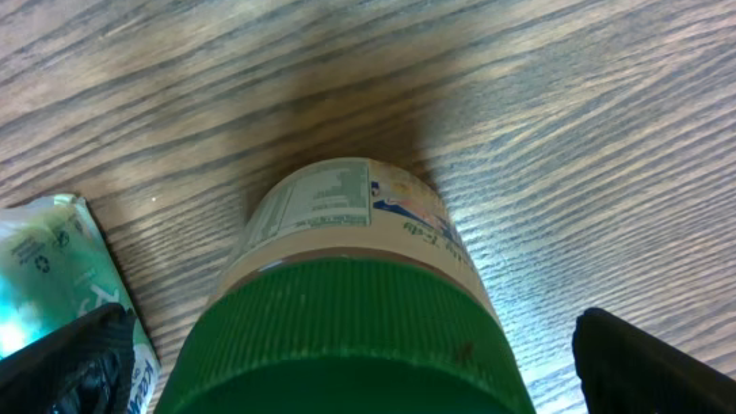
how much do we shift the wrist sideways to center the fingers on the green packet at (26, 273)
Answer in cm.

Just about 7.9 centimeters left.

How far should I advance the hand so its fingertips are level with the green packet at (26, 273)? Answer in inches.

0.4 inches from the fingertips.

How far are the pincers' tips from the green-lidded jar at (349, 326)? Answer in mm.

approx 37 millimeters

